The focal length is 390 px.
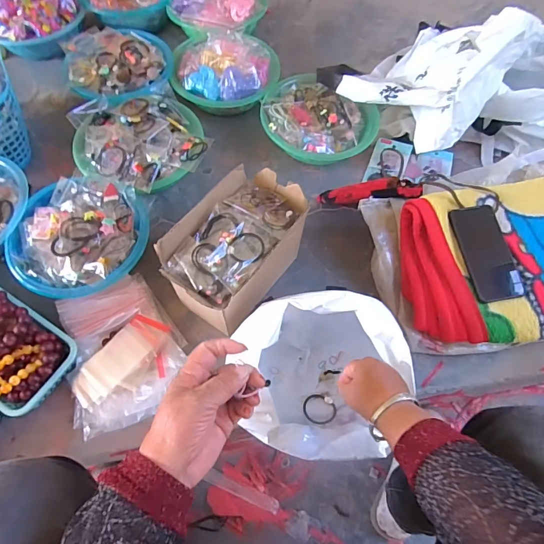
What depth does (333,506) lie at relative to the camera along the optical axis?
0.72 m

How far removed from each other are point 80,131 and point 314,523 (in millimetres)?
845

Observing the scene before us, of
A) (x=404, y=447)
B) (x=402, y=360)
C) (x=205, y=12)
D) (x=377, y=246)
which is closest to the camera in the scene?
(x=404, y=447)

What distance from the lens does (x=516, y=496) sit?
30.3 centimetres

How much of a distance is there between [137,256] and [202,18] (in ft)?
2.04

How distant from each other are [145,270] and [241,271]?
0.800 feet

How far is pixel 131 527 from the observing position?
0.28m

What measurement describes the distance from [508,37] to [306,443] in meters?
0.75

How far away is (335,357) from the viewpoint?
0.65 metres

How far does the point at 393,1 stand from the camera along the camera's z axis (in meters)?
1.14

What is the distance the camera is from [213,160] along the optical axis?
828 mm

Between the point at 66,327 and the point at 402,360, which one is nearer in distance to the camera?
the point at 402,360

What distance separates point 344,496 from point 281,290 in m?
0.41

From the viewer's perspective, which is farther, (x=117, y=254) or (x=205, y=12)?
(x=205, y=12)

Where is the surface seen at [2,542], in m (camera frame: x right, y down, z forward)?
(-0.206, 0.207, 0.297)

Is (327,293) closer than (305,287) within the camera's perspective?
Yes

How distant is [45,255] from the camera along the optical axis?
24.97 inches

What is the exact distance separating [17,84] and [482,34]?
3.275ft

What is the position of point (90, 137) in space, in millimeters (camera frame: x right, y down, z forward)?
(-338, -250, 724)

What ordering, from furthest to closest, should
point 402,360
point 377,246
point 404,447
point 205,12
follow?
point 205,12, point 377,246, point 402,360, point 404,447

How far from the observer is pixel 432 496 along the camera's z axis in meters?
0.34

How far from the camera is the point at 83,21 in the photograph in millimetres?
903

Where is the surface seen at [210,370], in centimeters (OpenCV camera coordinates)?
(-6.0, 9.6, 37.6)
